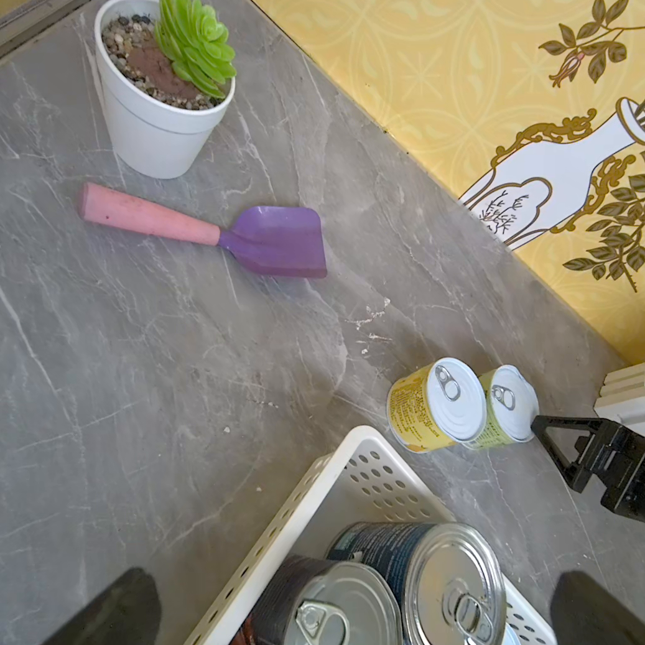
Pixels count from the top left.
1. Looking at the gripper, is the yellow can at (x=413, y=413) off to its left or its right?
Right!
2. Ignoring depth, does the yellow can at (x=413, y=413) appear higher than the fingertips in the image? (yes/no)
Yes.
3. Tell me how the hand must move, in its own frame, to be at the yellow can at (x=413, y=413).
6.0 centimeters right, 12.5 centimeters down, 25.3 centimeters forward.
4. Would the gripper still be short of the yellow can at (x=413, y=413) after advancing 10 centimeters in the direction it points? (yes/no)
Yes.
